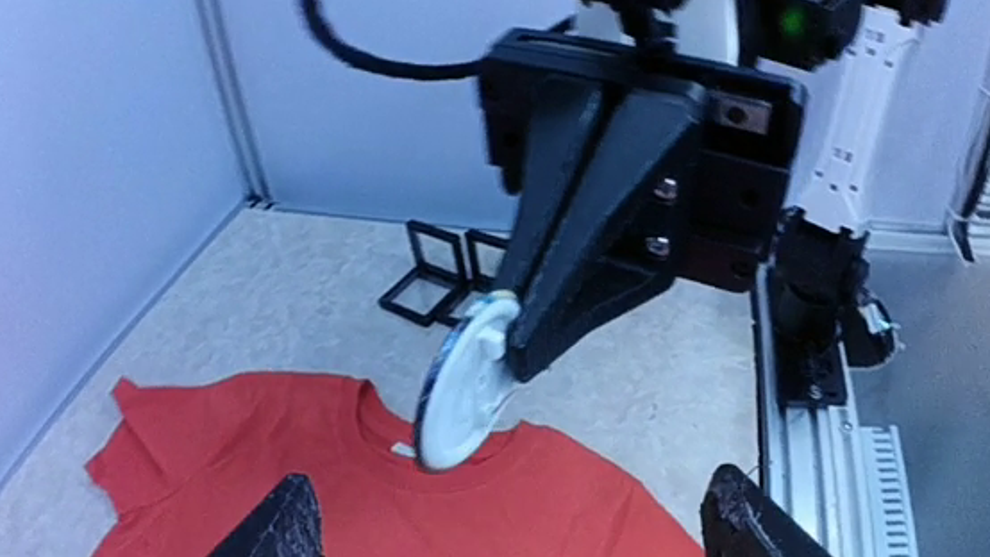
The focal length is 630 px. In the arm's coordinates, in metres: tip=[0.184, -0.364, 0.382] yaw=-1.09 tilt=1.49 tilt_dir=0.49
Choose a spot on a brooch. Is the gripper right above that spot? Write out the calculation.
Brooch: pixel (461, 386)
Spot straight below the gripper: below the picture
Offset right in the picture ≈ -0.010 m
Offset up in the picture ≈ 0.035 m
Picture right, in the arm's axes = (cos(yaw), sin(yaw)) = (cos(-1.09), sin(-1.09)) = (0.462, -0.887)
Picture up, in the arm's axes = (-sin(yaw), cos(yaw)) = (0.887, 0.462)
Move = offset right × picture right + offset up × picture up = -0.010 × (0.462, -0.887) + 0.035 × (0.887, 0.462) = (0.026, 0.025) m
New position = tip + move = (0.184, -0.364) + (0.026, 0.025) = (0.210, -0.339) m
Distance to move = √(0.026² + 0.025²) = 0.036 m
Lined up (within 0.02 m)? 0.036 ≥ 0.02, so no
